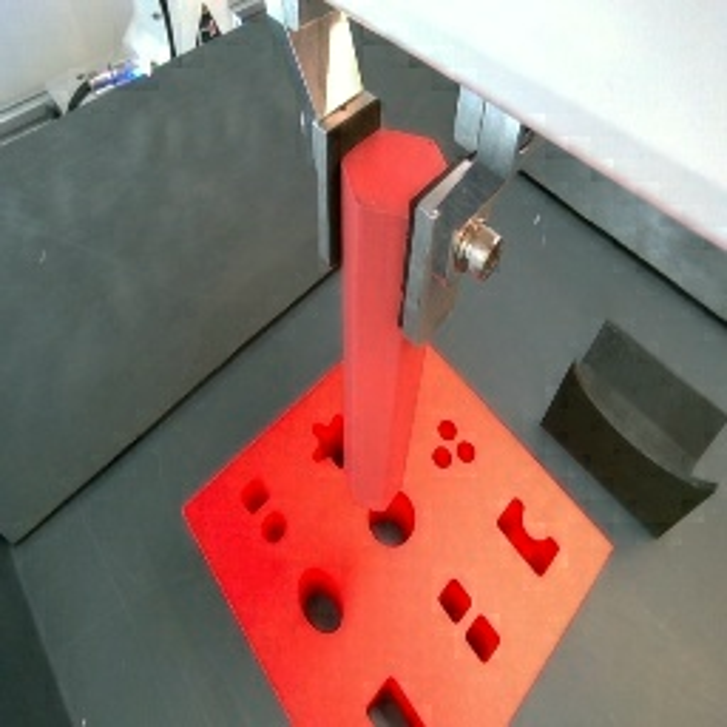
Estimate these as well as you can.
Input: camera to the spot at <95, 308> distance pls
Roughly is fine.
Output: Approx. 38 cm.
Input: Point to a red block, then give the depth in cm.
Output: <398, 555>, 32 cm
